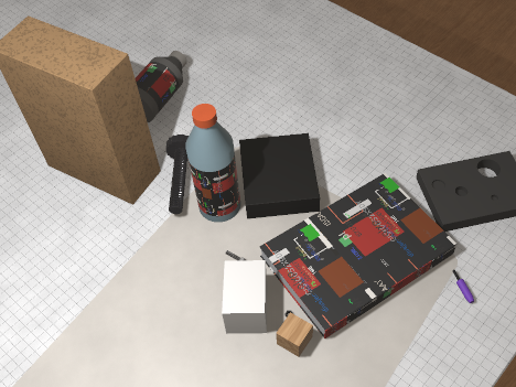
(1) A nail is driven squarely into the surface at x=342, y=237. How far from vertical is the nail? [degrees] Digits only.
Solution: 0
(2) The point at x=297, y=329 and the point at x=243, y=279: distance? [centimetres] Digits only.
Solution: 9
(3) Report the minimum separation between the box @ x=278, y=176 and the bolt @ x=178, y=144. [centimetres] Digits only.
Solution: 6
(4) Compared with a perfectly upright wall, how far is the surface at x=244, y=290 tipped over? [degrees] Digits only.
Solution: 90
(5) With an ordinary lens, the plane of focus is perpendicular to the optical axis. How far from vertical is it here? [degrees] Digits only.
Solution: 53
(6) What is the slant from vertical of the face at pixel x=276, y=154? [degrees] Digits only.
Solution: 90
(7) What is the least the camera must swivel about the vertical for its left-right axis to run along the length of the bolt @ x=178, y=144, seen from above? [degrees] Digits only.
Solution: 89
